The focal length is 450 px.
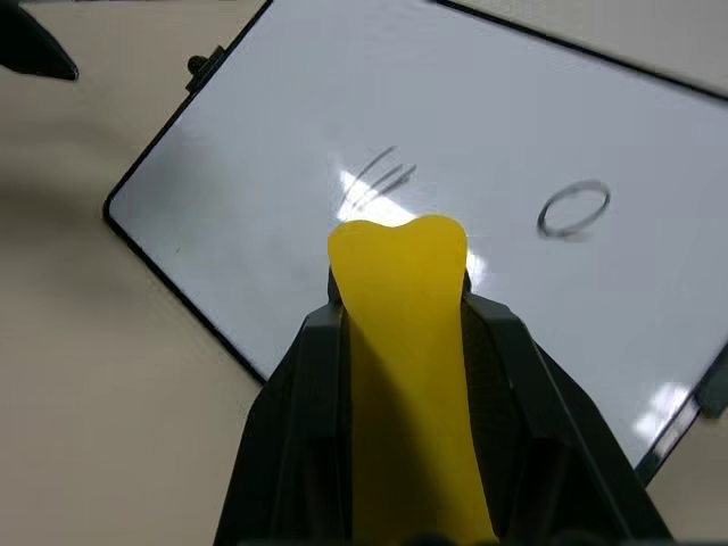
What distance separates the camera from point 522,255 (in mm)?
172

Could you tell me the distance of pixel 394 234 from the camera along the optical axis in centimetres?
10.0

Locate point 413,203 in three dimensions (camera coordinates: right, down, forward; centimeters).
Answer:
(2.4, -3.0, 19.3)

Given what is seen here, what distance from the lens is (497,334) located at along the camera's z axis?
0.248 feet

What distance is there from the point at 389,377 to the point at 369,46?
0.617ft

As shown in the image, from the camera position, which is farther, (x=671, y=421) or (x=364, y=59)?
(x=364, y=59)

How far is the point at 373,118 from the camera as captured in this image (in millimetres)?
210

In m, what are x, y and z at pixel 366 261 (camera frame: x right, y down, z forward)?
(0.002, -0.003, 0.098)

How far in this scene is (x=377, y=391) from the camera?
0.091m

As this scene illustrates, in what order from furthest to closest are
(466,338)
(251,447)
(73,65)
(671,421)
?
(73,65) > (671,421) > (466,338) > (251,447)

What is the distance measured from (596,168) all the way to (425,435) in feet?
0.444

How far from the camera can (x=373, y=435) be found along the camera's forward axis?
90 mm

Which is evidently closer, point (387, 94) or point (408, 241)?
point (408, 241)

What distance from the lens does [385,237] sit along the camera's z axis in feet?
0.329

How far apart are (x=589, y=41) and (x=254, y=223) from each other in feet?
0.553

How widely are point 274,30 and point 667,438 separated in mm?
257

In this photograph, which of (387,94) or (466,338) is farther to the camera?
(387,94)

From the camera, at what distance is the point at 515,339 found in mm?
74

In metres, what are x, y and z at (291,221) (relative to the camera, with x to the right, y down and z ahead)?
(-0.031, -0.024, 0.210)

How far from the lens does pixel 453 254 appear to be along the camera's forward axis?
9.8 centimetres

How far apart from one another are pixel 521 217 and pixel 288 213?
10.4 centimetres

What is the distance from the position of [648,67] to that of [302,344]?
187 millimetres

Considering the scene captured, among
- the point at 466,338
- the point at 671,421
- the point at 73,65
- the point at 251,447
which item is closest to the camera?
the point at 251,447
